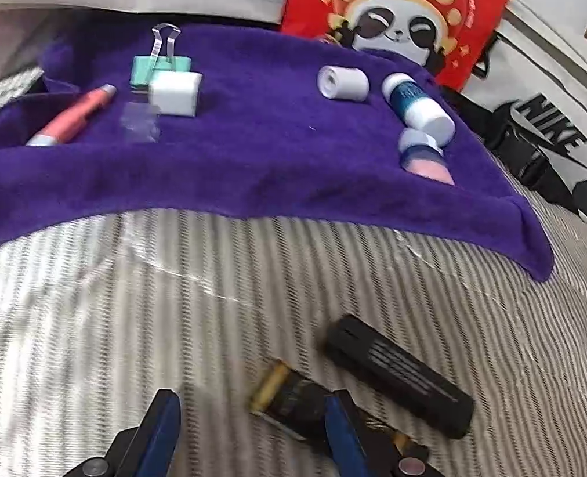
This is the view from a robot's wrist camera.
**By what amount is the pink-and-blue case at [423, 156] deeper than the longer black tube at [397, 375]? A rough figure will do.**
Around 4 inches deeper.

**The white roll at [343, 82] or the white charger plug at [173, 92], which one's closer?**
Should be the white charger plug.

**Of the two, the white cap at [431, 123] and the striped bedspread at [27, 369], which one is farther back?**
My answer is the white cap.

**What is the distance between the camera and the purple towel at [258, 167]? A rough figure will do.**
Around 6 inches.

